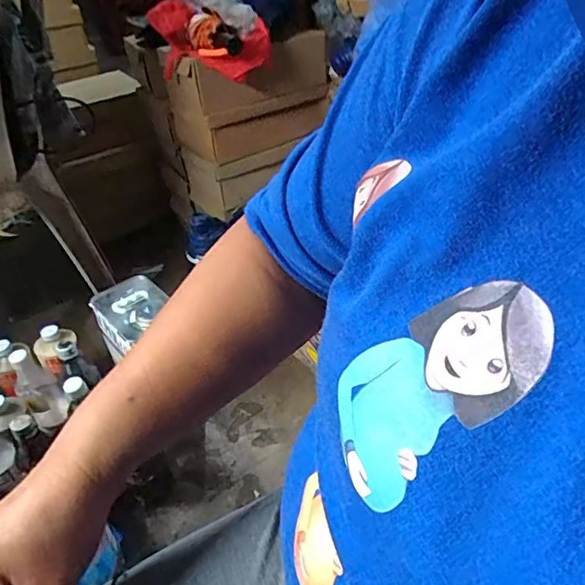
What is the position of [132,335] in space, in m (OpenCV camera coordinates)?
(-0.256, 0.069, 0.813)

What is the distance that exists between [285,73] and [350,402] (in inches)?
40.24

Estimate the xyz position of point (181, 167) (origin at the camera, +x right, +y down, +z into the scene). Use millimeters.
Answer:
(-254, -285, 1174)

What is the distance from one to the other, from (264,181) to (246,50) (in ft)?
0.927

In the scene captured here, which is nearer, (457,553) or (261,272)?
(457,553)

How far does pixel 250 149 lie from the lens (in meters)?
1.097

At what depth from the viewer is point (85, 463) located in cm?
27.5

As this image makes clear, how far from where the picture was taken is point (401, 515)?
0.159 m

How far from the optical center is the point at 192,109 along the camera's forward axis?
1.078 m

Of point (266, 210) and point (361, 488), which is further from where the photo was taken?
point (266, 210)

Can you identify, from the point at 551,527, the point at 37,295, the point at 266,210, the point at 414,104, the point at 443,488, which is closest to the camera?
the point at 551,527

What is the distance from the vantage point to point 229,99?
99.4cm

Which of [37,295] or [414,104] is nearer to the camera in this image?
[414,104]

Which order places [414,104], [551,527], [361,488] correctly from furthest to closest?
[414,104], [361,488], [551,527]

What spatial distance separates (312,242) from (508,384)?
0.168m

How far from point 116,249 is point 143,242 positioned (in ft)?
0.273

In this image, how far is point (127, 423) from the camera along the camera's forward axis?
0.948 feet

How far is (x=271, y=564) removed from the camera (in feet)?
1.010

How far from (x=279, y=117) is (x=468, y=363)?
103.9 cm

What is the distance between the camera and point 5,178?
33.56 inches

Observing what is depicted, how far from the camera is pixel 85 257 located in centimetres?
110.1

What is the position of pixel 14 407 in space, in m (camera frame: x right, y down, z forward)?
(-0.443, 0.185, 0.809)

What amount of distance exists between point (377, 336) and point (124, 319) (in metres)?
0.735
